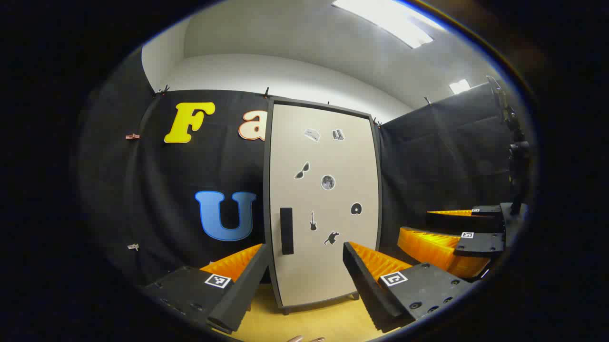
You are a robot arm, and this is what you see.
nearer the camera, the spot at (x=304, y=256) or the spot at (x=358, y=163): spot at (x=304, y=256)
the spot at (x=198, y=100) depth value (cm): 72.5
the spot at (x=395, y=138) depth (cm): 122.2
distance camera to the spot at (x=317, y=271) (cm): 38.3
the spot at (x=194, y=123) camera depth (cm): 70.7
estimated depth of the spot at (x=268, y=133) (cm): 43.1
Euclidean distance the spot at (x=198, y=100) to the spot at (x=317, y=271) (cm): 121.9
